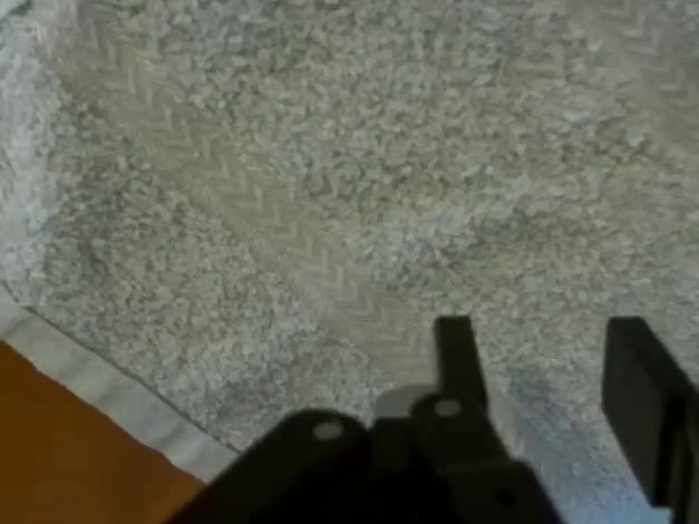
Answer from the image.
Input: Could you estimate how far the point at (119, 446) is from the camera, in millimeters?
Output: 229 mm
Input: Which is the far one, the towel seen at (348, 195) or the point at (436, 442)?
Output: the towel seen at (348, 195)
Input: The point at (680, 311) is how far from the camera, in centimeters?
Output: 22.0 cm
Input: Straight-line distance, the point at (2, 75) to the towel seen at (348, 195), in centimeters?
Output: 8.0 cm
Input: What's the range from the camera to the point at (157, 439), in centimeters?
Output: 22.8 cm
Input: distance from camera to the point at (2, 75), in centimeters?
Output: 18.0 cm
